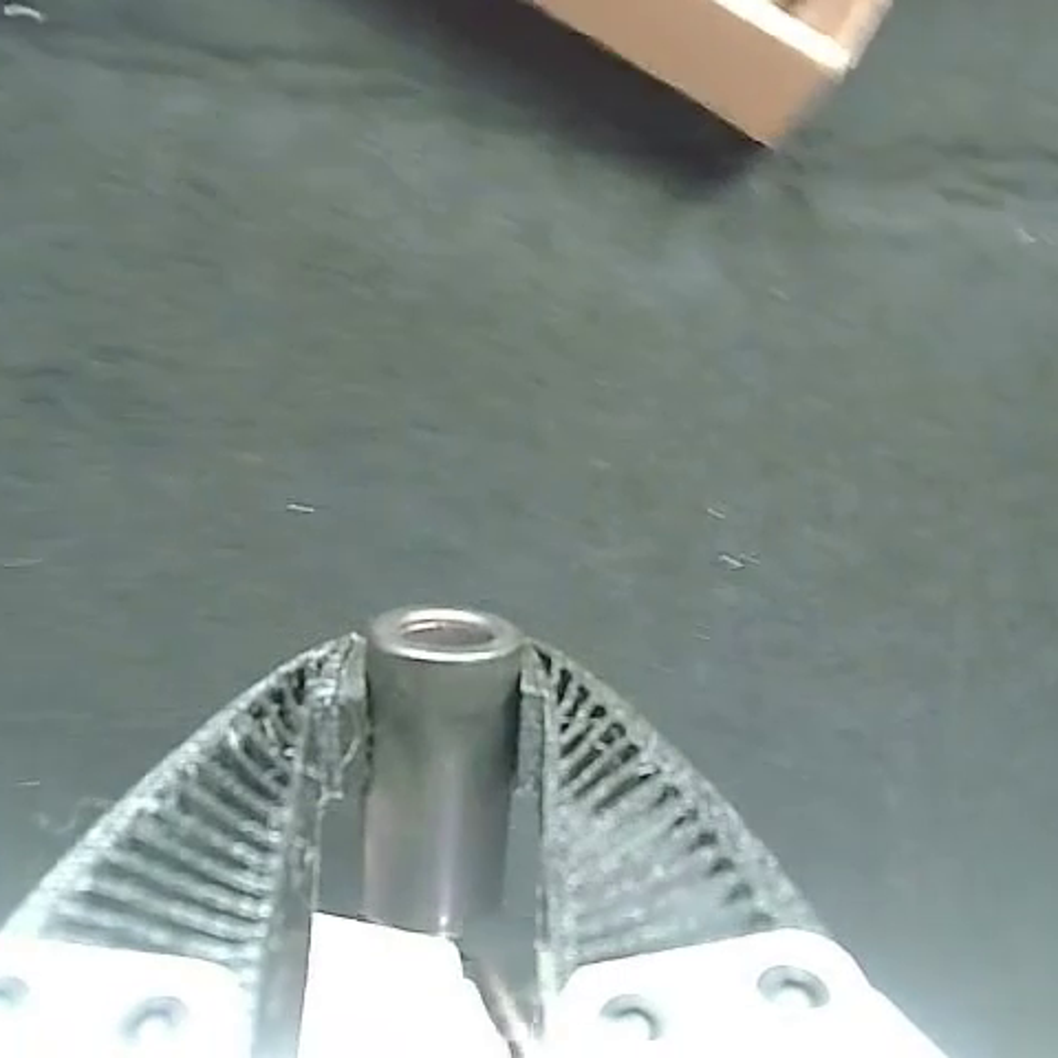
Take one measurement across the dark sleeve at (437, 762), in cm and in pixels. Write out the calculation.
True span ≈ 4.1 cm
Edges: (424, 930), (449, 610)
Apparent span = √((449 − 424)² + (930 − 610)²) = 321 px
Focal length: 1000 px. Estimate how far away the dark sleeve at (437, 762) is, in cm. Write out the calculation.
Distance from the camera = focal length × true span ÷ apparent span = 1000 × 4.1 ÷ 321 = 12.8 cm
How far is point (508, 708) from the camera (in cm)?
12.5
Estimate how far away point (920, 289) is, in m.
0.28
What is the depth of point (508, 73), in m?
0.27
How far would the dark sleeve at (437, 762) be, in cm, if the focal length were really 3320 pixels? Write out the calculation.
Distance from the camera = focal length × true span ÷ apparent span = 3320 × 4.1 ÷ 321 = 42.4 cm
